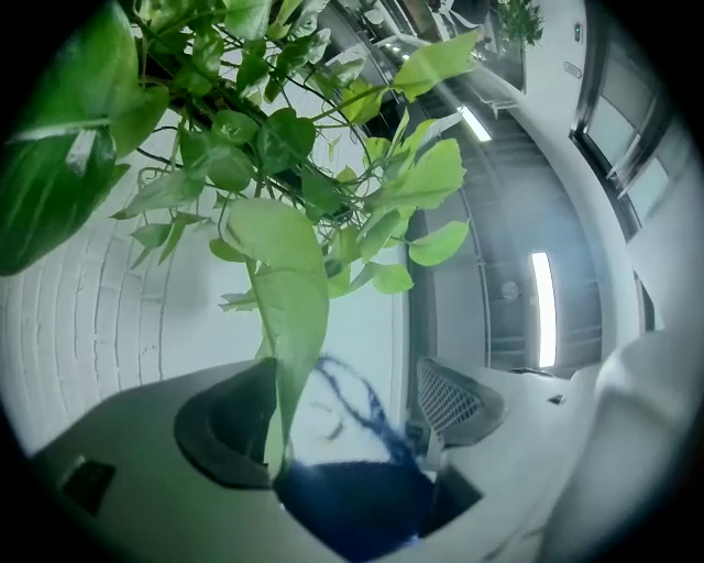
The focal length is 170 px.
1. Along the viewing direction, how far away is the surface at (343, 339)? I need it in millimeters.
989mm.
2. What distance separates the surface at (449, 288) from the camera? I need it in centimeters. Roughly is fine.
The camera is 183cm from the surface at (449, 288).
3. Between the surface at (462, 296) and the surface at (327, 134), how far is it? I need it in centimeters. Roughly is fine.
Approximately 213cm.
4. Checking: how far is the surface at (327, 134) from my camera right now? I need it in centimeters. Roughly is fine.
106cm.
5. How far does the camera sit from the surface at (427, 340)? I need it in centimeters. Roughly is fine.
It's roughly 201cm from the lens.
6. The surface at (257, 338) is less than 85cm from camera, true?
Yes.
